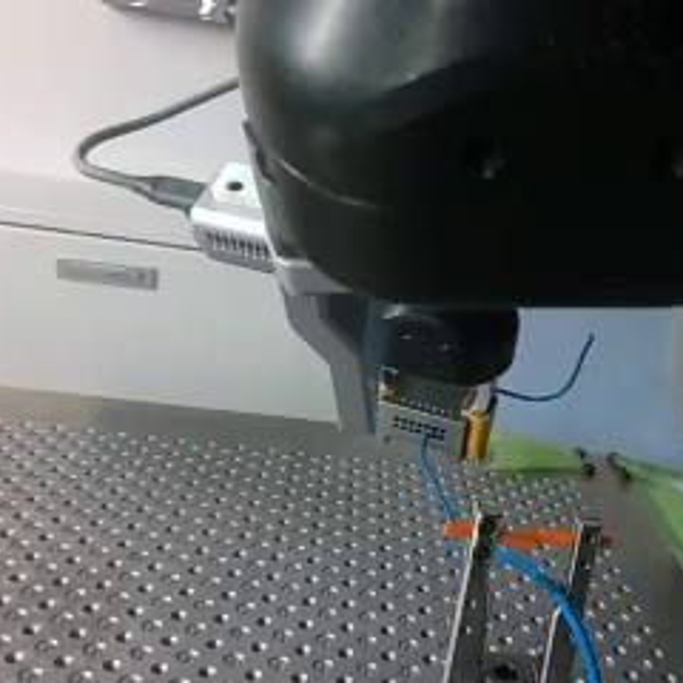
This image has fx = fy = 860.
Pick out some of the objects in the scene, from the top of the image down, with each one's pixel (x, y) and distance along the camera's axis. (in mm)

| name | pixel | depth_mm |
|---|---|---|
| green tape | [507, 453] | 658 |
| metal clamp post | [462, 638] | 207 |
| metal clamp post | [559, 655] | 212 |

